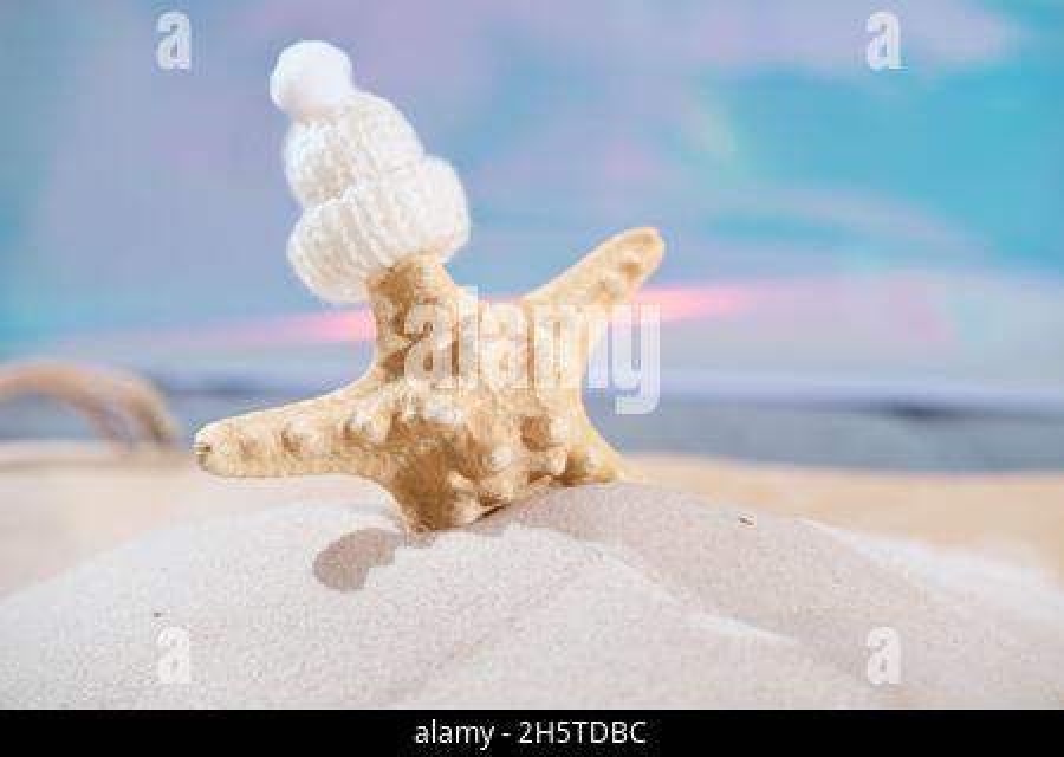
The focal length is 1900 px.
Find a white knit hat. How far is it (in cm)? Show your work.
Location: (358, 178)
Opposite edges: (299, 43), (393, 263)
Apparent size = √((393 − 299)² + (263 − 43)²) = 239 px
Real size ≈ 4.8 cm
Distance = focal length × real size ÷ apparent size = 1900 × 4.8 ÷ 239 = 38.2 cm
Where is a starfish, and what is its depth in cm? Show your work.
Location: (455, 391)
Opposite edges: (213, 471), (663, 254)
Apparent size = √((663 − 213)² + (471 − 254)²) = 500 px
Real size ≈ 10.1 cm
Distance = focal length × real size ÷ apparent size = 1900 × 10.1 ÷ 500 = 38.4 cm
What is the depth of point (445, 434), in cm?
37.8
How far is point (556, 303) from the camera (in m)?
0.405
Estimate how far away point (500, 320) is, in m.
0.393
